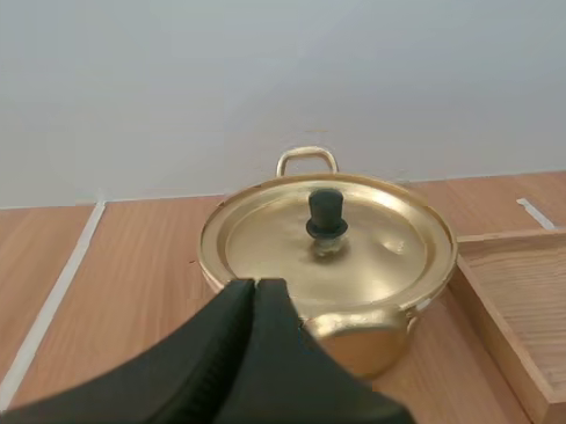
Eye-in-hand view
less depth (the point at (321,221) vs the point at (6,22))	the point at (321,221)
line length the gold pot at (326,292) to the black knob at (326,213)	0.053 m
the point at (466,350) z-depth	0.304 m
the black knob at (326,213) depth	0.286 m
the gold pot at (326,292) camera distance	0.256 m
